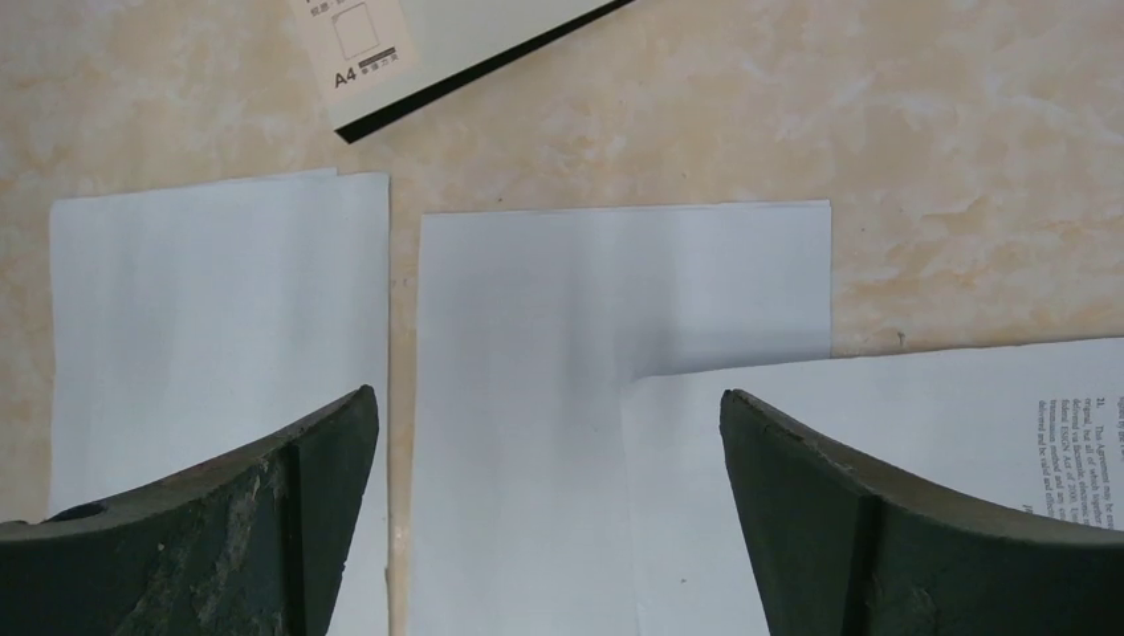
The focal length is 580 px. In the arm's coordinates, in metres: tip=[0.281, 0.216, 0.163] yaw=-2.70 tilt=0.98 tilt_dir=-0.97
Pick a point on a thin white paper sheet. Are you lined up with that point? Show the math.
Thin white paper sheet: at (579, 301)
Going straight down, the gripper lands at: (621, 388)
Offset right in the image ≈ -0.021 m
Offset up in the image ≈ 0.045 m
Image right, in the arm's axes = (cos(yaw), sin(yaw)) = (cos(-2.70), sin(-2.70)) = (-0.904, -0.427)
Image up, in the arm's axes = (-sin(yaw), cos(yaw)) = (0.427, -0.904)
Move = offset right · image right + offset up · image up = -0.021 · (-0.904, -0.427) + 0.045 · (0.427, -0.904) = (0.038, -0.032) m
New position = tip + move = (0.281, 0.216) + (0.038, -0.032) = (0.319, 0.184) m
Length of the move = √(0.038² + (-0.032)²) = 0.050 m
Lined up (within 0.02 m)? 0.050 ≥ 0.02, so no
